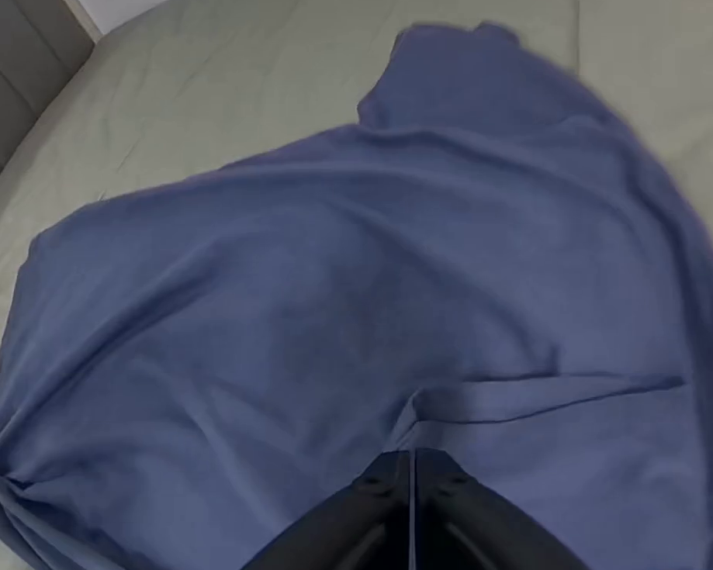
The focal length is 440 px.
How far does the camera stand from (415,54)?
375 mm

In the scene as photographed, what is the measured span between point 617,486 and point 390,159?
0.261m

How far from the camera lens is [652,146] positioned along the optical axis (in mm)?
253

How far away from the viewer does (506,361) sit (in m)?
0.222

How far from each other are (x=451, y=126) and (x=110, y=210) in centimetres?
34.6

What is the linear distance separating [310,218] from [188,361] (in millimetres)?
134

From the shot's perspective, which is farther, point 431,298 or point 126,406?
point 126,406

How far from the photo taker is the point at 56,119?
28.44 inches

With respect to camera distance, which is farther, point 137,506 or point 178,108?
point 178,108

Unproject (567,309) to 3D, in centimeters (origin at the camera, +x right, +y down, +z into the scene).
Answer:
(11.5, 1.4, 22.3)

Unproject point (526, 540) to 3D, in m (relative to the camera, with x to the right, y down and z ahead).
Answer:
(0.029, 0.046, 0.066)

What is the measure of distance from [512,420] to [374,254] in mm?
136

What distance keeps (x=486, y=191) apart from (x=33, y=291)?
1.555 ft

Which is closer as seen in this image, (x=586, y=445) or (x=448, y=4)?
(x=586, y=445)

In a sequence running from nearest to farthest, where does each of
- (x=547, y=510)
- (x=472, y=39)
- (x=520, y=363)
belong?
(x=547, y=510) < (x=520, y=363) < (x=472, y=39)

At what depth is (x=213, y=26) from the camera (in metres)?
0.626

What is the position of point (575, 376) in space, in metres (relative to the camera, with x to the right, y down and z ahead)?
(0.111, 0.048, 0.204)

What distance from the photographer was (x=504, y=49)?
0.337 m

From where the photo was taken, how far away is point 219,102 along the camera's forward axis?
46.5cm

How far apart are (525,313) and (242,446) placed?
183 mm

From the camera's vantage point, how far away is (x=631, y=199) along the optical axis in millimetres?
237

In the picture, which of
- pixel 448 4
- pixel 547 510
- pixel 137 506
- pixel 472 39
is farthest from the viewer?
pixel 448 4

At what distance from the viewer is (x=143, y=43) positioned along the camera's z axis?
2.396ft
